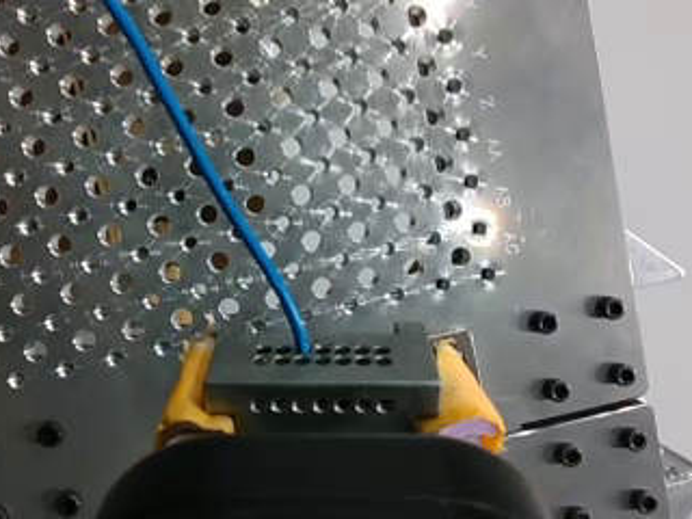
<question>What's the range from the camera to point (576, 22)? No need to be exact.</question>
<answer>Somewhere near 28 cm.</answer>
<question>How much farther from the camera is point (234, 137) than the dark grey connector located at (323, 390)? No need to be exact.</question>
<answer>It's 15 cm deeper.</answer>
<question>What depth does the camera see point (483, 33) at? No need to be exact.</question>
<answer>27 cm or so.</answer>
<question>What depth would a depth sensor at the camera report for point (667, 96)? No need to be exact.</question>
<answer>Close to 32 cm.</answer>
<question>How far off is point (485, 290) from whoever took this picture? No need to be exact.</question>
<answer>Roughly 28 cm.</answer>
